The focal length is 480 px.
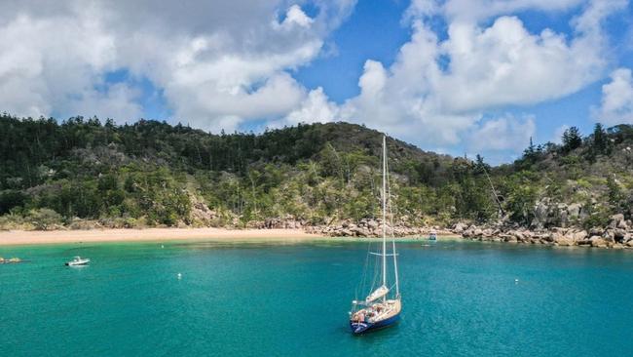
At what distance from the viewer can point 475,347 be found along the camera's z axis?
139 ft

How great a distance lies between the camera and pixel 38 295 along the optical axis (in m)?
62.1

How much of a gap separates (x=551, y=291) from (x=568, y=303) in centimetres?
702

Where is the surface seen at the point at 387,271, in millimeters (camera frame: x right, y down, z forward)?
(11826, 15578, 79875)

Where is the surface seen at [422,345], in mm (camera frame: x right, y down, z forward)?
(9493, 15006, 42844)

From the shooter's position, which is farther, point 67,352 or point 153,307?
point 153,307

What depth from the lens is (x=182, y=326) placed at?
48656mm

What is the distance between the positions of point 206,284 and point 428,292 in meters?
31.3

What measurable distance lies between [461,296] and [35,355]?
47.6 metres

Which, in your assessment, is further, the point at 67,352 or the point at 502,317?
the point at 502,317

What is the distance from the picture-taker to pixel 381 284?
69.1 meters

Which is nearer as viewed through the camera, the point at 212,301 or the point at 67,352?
the point at 67,352

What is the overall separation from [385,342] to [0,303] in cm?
4647

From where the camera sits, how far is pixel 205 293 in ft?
209

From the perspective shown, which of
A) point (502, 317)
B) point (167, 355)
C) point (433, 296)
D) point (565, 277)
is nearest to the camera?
point (167, 355)

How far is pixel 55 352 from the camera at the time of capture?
135 feet

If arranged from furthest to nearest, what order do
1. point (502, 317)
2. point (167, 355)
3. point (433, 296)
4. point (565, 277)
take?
point (565, 277), point (433, 296), point (502, 317), point (167, 355)

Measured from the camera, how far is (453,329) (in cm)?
4756

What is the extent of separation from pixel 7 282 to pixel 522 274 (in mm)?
78925

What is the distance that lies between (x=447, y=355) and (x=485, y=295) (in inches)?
969

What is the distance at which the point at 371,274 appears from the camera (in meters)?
77.4

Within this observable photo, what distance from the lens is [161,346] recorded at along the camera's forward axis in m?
42.6

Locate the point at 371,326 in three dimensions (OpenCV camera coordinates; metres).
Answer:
(5.17, 13.86, 44.81)
